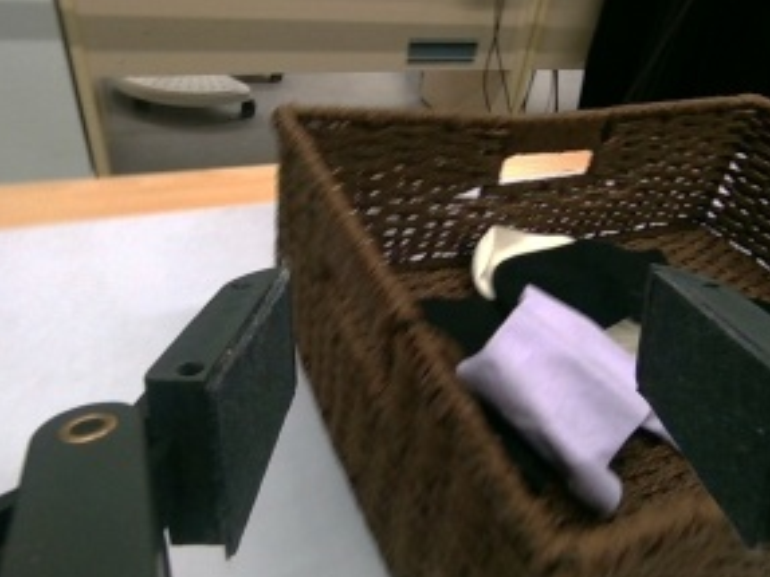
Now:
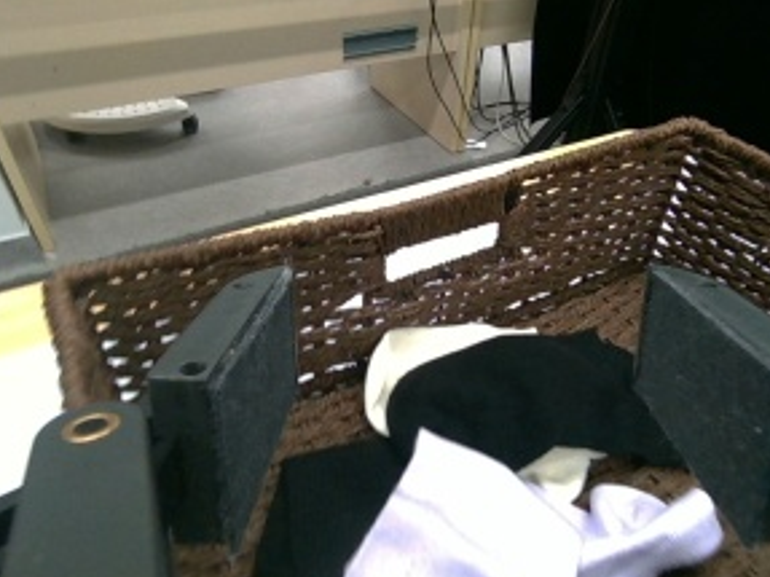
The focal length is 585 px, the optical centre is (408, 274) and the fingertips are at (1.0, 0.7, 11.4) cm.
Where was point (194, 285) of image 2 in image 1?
[364, 147]
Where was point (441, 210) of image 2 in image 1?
[553, 127]
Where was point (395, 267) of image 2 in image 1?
[508, 171]
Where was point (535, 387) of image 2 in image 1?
[616, 274]
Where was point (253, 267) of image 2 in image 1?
[410, 140]
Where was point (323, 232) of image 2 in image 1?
[466, 122]
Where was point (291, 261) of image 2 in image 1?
[437, 142]
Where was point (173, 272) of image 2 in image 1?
[355, 128]
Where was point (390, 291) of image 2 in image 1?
[500, 191]
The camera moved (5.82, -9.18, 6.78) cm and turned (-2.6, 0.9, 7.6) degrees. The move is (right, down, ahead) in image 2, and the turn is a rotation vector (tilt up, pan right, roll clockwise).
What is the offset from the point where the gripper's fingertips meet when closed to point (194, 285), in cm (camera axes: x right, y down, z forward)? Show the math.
In image 1: (364, 147)
Lens distortion: small
Corrected for the turn = (364, 147) rotated by (2.6, -0.9, -7.6) degrees = (336, 126)
Parallax in y = 126 − 285 = -159 px
Pixels from centre = 126 − 274 = -148 px
Depth = (focal length × move down − pixels from centre × move ahead) ÷ parallax = (585 × (-9.18) − (-148) × 6.78) ÷ (-159) = (-5370.3 − (-1003.44)) ÷ (-159) = -4366.86 ÷ (-159) = 27.5 cm
Right of the camera = (x − centre x) × depth ÷ focal length = (194 − 408) × 27.5 ÷ 585 = -10.1 cm
Down from the camera = (y − centre y) × depth ÷ focal length = (285 − 274) × 27.5 ÷ 585 = 0.5 cm
Offset = (right, down, depth) − fingertips = (-10.1, 0.5, 27.5) − (1.0, 0.7, 11.4) = (-11.1, -0.2, 16.1) cm
Between the fingers? no
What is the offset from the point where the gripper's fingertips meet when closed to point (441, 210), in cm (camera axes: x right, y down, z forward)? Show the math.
In image 1: (553, 127)
Lens distortion: small
Corrected for the turn = (553, 127) rotated by (2.6, -0.9, -7.6) degrees = (523, 82)
Parallax in y = 82 − 210 = -128 px
Pixels from centre = 82 − 274 = -192 px
Depth = (focal length × move down − pixels from centre × move ahead) ÷ parallax = (585 × (-9.18) − (-192) × 6.78) ÷ (-128) = (-5370.3 − (-1301.76)) ÷ (-128) = -4068.54 ÷ (-128) = 31.8 cm
Right of the camera = (x − centre x) × depth ÷ focal length = (441 − 408) × 31.8 ÷ 585 = 1.8 cm
Down from the camera = (y − centre y) × depth ÷ focal length = (210 − 274) × 31.8 ÷ 585 = -3.5 cm
Offset = (right, down, depth) − fingertips = (1.8, -3.5, 31.8) − (1.0, 0.7, 11.4) = (0.8, -4.2, 20.4) cm
Between the fingers? no
